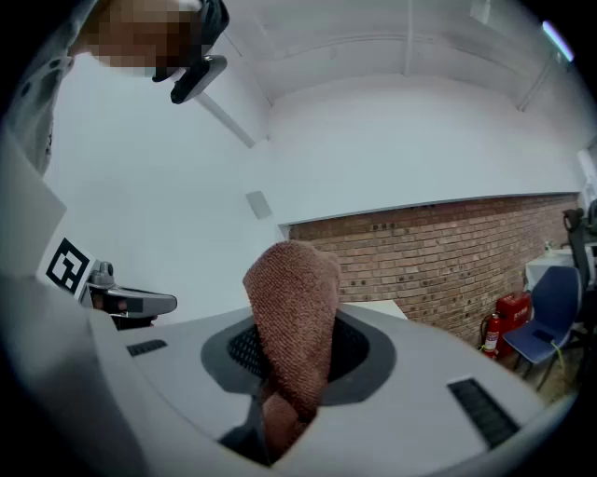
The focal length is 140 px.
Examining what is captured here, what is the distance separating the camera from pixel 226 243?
2.829 ft

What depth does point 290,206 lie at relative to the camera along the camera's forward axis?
1188 mm

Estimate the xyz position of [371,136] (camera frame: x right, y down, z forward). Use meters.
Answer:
(0.609, -0.828, 1.001)

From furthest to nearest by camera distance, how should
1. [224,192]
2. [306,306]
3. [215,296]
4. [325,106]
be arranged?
[325,106]
[224,192]
[215,296]
[306,306]

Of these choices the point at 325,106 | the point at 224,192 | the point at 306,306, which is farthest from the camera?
the point at 325,106

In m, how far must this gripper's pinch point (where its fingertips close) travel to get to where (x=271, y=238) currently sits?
1.057

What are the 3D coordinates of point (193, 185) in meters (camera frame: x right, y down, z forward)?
(-0.623, -0.278, 0.694)

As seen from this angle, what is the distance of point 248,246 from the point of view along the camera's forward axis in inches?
41.28

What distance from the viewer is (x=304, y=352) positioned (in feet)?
0.211

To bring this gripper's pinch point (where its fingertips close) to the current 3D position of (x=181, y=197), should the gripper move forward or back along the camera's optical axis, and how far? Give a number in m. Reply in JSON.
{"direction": "forward", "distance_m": 0.514}

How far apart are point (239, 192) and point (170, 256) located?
2.246ft

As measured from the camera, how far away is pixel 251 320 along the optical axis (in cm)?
7.3

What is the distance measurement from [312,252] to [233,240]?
0.961 m

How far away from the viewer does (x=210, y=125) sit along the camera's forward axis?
803 millimetres

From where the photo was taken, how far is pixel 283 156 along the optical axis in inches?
51.16

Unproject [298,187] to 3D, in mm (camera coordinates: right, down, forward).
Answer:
(-12, -391, 1182)

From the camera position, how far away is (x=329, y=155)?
1.121 m

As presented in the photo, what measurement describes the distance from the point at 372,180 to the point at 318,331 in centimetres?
113.6

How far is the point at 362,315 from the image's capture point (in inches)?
3.03

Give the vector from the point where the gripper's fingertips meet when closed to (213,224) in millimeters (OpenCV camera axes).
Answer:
(-528, -104, 687)

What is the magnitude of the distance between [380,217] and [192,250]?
4.249 ft

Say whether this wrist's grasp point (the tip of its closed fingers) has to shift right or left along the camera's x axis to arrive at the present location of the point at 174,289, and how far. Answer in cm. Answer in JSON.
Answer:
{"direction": "left", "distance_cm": 58.4}

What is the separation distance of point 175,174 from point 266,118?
56.03 inches

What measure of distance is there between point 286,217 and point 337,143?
788 mm

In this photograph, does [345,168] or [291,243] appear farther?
[345,168]

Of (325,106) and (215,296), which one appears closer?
(215,296)

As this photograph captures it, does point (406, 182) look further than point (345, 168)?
No
